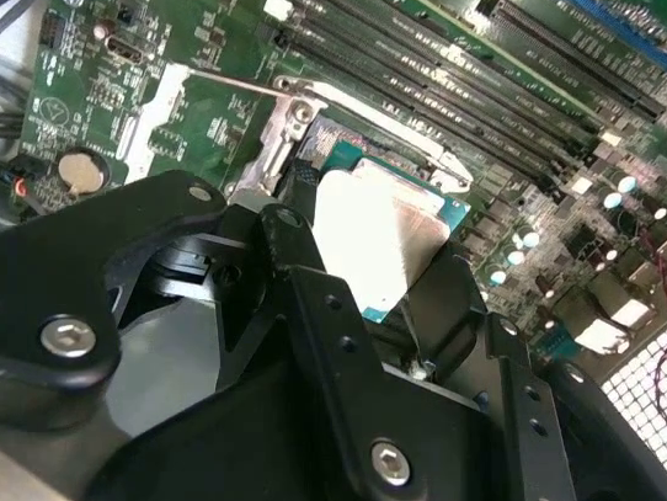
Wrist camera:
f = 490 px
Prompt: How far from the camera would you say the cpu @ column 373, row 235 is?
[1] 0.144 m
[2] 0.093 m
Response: [1]

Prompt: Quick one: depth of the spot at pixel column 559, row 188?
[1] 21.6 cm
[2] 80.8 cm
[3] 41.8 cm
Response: [1]

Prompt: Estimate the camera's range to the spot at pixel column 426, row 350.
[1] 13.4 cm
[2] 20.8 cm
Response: [1]

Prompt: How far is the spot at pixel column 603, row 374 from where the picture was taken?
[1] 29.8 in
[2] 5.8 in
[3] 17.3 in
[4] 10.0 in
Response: [4]

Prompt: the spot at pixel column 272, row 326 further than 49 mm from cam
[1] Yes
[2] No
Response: [1]

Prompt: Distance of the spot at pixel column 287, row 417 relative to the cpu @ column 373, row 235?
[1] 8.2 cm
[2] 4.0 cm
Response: [1]

